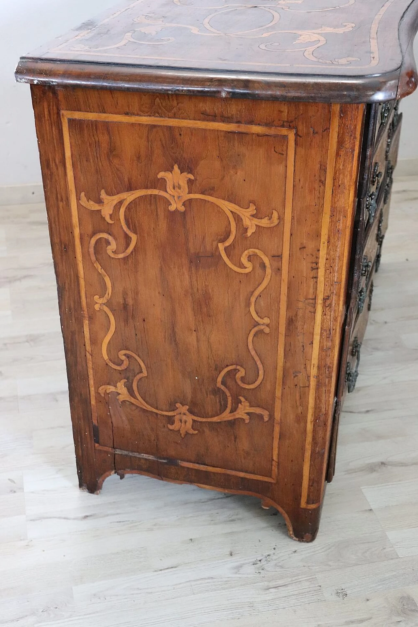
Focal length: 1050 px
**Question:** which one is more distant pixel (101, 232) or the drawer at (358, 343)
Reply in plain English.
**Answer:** Of the pair pixel (101, 232) and the drawer at (358, 343), the one farther out is the drawer at (358, 343).

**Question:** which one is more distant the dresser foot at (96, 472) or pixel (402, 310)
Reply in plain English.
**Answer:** Of the pair the dresser foot at (96, 472) and pixel (402, 310), the one farther out is pixel (402, 310).

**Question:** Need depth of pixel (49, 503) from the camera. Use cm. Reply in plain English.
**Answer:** The depth of pixel (49, 503) is 196.3 centimeters.

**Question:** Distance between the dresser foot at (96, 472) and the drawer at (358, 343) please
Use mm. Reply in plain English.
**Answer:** Going straight from the dresser foot at (96, 472) to the drawer at (358, 343) covers 567 millimeters.

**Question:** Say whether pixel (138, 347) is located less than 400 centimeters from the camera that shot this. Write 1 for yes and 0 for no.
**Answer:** 1

